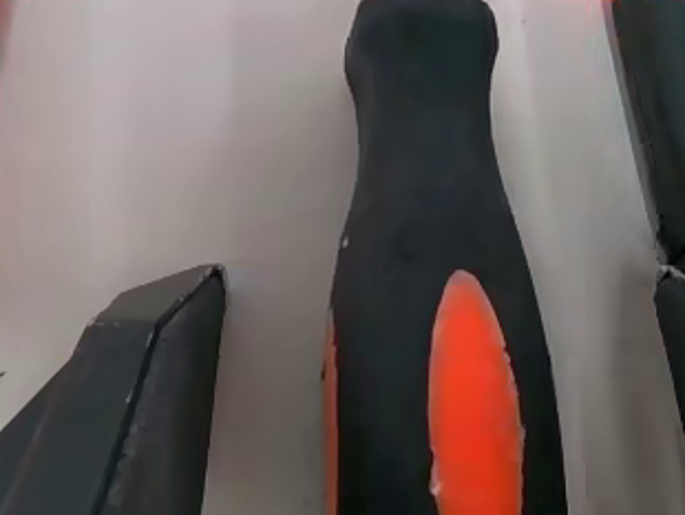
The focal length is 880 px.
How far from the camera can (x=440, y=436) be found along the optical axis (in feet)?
0.267

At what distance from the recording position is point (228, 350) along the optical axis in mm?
100

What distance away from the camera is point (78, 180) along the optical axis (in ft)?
0.343

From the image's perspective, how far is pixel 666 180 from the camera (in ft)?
0.347

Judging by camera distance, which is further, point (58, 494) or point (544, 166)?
point (544, 166)

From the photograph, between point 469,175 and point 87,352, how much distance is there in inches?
1.71

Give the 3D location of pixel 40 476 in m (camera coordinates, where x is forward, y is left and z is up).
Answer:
(0.064, 0.022, -0.016)

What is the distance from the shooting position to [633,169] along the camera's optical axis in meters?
0.114

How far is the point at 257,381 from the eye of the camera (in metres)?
0.098

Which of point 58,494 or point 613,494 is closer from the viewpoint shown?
point 58,494

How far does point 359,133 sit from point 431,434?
0.126 ft

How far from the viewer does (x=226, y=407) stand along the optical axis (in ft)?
0.318

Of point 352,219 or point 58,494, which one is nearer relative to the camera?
point 58,494

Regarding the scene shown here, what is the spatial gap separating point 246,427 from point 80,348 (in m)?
0.023

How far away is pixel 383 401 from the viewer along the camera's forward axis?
0.084 metres

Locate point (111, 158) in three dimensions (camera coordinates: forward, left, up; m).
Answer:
(0.106, 0.028, 0.012)
